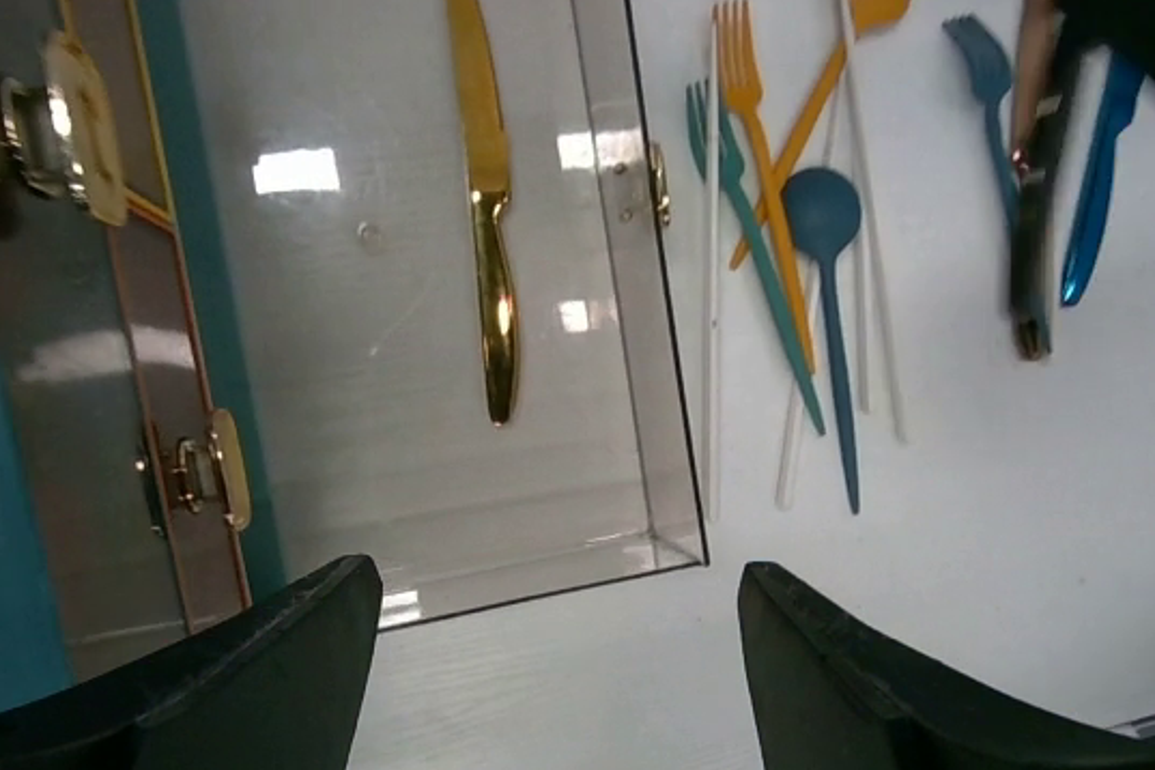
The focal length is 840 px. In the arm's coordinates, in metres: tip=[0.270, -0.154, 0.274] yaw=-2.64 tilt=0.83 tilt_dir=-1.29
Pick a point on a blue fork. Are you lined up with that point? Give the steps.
Blue fork: at (973, 46)
Spot straight below the gripper: (455, 475)
Error right in the picture ≈ 0.255 m
Error up in the picture ≈ 0.213 m
Picture right, in the arm's axes = (cos(yaw), sin(yaw)) = (cos(-2.64), sin(-2.64)) = (-0.877, -0.481)
Picture up, in the arm's axes = (-sin(yaw), cos(yaw)) = (0.481, -0.877)
Move = error right × picture right + error up × picture up = 0.255 × (-0.877, -0.481) + 0.213 × (0.481, -0.877) = (-0.121, -0.309) m
New position = tip + move = (0.270, -0.154) + (-0.121, -0.309) = (0.149, -0.463) m
Distance to move = √((-0.121)² + (-0.309)²) = 0.332 m
Lined up (within 0.02 m)? 0.332 ≥ 0.02, so no
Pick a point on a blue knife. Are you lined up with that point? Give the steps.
Blue knife: at (1100, 166)
Spot straight below the gripper: (455, 475)
Error right in the picture ≈ 0.340 m
Error up in the picture ≈ 0.162 m
Picture right, in the arm's axes = (cos(yaw), sin(yaw)) = (cos(-2.64), sin(-2.64)) = (-0.877, -0.481)
Picture up, in the arm's axes = (-sin(yaw), cos(yaw)) = (0.481, -0.877)
Move = error right × picture right + error up × picture up = 0.340 × (-0.877, -0.481) + 0.162 × (0.481, -0.877) = (-0.220, -0.306) m
New position = tip + move = (0.270, -0.154) + (-0.220, -0.306) = (0.050, -0.460) m
Distance to move = √((-0.220)² + (-0.306)²) = 0.377 m
Lined up (within 0.02 m)? 0.377 ≥ 0.02, so no
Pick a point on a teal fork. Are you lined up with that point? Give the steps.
Teal fork: at (700, 115)
Spot straight below the gripper: (455, 475)
Error right in the picture ≈ 0.116 m
Error up in the picture ≈ 0.171 m
Picture right, in the arm's axes = (cos(yaw), sin(yaw)) = (cos(-2.64), sin(-2.64)) = (-0.877, -0.481)
Picture up, in the arm's axes = (-sin(yaw), cos(yaw)) = (0.481, -0.877)
Move = error right × picture right + error up × picture up = 0.116 × (-0.877, -0.481) + 0.171 × (0.481, -0.877) = (-0.019, -0.206) m
New position = tip + move = (0.270, -0.154) + (-0.019, -0.206) = (0.251, -0.360) m
Distance to move = √((-0.019)² + (-0.206)²) = 0.207 m
Lined up (within 0.02 m)? 0.207 ≥ 0.02, so no
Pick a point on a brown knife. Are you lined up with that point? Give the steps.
Brown knife: at (1033, 54)
Spot straight below the gripper: (455, 475)
Error right in the picture ≈ 0.295 m
Error up in the picture ≈ 0.216 m
Picture right, in the arm's axes = (cos(yaw), sin(yaw)) = (cos(-2.64), sin(-2.64)) = (-0.877, -0.481)
Picture up, in the arm's axes = (-sin(yaw), cos(yaw)) = (0.481, -0.877)
Move = error right × picture right + error up × picture up = 0.295 × (-0.877, -0.481) + 0.216 × (0.481, -0.877) = (-0.155, -0.331) m
New position = tip + move = (0.270, -0.154) + (-0.155, -0.331) = (0.115, -0.485) m
Distance to move = √((-0.155)² + (-0.331)²) = 0.365 m
Lined up (within 0.02 m)? 0.365 ≥ 0.02, so no
